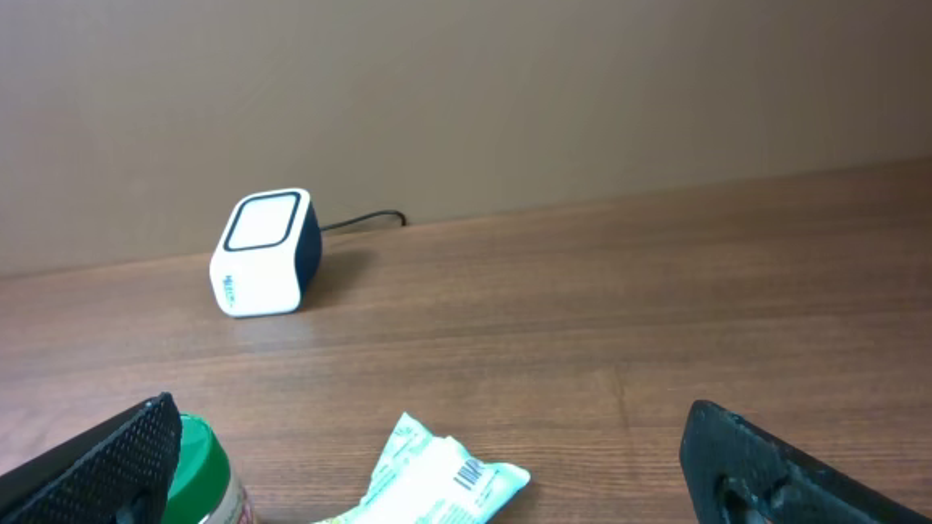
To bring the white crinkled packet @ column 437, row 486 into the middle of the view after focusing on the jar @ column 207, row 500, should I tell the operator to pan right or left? Right
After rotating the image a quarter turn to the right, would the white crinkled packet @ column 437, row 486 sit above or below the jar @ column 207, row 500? Below
